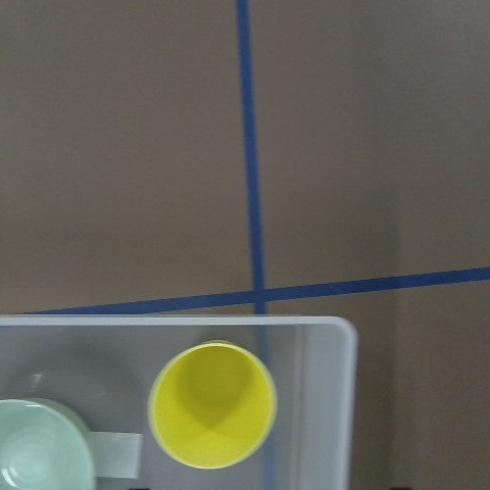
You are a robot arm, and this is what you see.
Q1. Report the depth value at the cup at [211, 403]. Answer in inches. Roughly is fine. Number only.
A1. 14

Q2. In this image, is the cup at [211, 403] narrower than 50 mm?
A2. No

